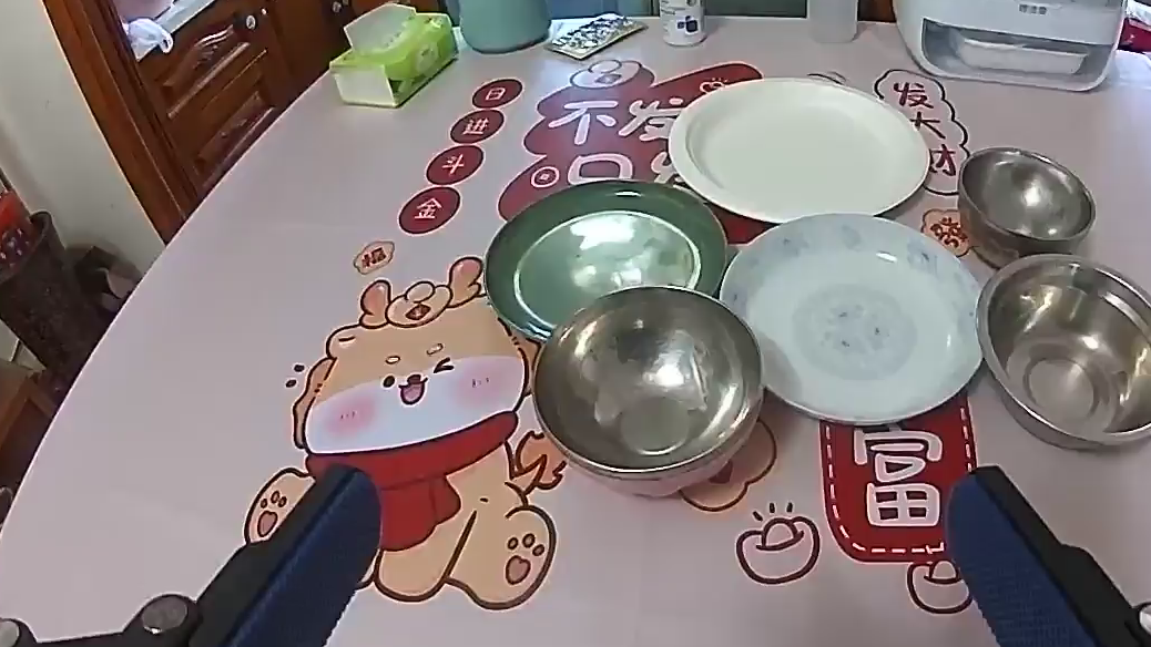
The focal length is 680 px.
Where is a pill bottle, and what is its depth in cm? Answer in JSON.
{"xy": [682, 0], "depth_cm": 72.4}
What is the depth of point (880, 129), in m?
0.607
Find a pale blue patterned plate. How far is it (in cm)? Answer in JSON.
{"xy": [851, 332], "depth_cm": 43.5}
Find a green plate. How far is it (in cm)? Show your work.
Position in the image: (604, 255)
Edge pixels: (484, 281), (716, 220)
Apparent span = √((716 − 484)² + (281 − 220)²) = 240 px
Real span ≈ 17.6 cm
Distance = focal length × real span ÷ apparent span = 680 × 17.6 ÷ 240 = 49.9 cm
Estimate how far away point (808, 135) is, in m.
0.610
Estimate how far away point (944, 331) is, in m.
0.422
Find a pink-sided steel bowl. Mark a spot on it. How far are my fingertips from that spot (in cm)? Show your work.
Where the fingertips would meet: at (652, 457), depth ≈ 13.1 cm
Pink-sided steel bowl: at (649, 388), depth ≈ 38.2 cm
Forward = object depth − fingertip depth = 38.2 − 13.1 = 25.1 cm
Right of the fingertips ≈ -0.2 cm
Down from the fingertips ≈ 2.6 cm
Total distance = √(forward² + right² + down²) = √(25.1² + (-0.2)² + 2.6²) = 25.2 cm
